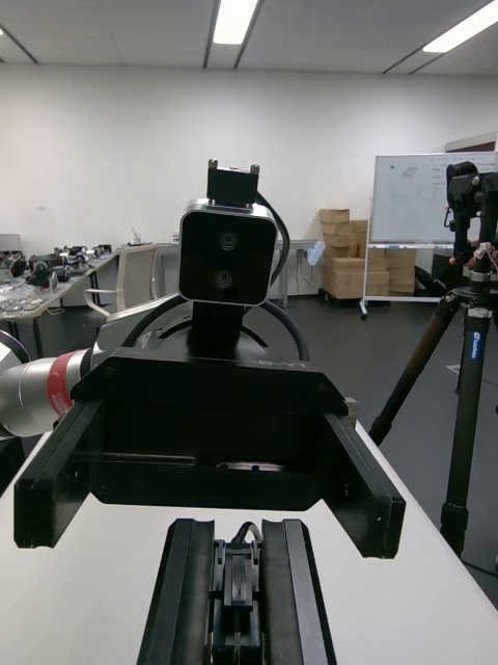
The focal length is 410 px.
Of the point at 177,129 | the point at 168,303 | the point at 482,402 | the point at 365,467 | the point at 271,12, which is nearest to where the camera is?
the point at 365,467

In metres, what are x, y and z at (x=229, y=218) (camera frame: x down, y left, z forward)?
(-0.046, 0.005, 0.163)

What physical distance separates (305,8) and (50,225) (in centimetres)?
367.3

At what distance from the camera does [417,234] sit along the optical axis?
4614mm

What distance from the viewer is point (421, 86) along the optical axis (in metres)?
5.151

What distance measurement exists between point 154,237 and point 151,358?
5.338m

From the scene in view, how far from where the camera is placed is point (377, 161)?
4.482 metres

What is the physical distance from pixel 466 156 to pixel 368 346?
248.4 cm

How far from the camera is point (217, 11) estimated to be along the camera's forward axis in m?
3.603

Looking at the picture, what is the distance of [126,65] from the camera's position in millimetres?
4804

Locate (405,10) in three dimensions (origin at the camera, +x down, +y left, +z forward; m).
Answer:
(-2.948, -1.479, 3.684)

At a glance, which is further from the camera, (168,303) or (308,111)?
(308,111)

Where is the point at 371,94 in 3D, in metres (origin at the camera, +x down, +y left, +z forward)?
(-3.035, -1.629, 5.115)

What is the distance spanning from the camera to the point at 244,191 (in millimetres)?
171

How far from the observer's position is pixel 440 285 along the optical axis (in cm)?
501.6

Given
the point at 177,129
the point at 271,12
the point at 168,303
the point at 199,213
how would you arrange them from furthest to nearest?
the point at 177,129, the point at 271,12, the point at 168,303, the point at 199,213

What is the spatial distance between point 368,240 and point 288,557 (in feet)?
16.574

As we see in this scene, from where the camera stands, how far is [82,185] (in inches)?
197.71

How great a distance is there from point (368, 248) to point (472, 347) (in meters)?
4.283

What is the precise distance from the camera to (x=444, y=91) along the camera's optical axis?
17.025ft

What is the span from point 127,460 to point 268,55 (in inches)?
215.77

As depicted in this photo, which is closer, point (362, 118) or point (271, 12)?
point (271, 12)
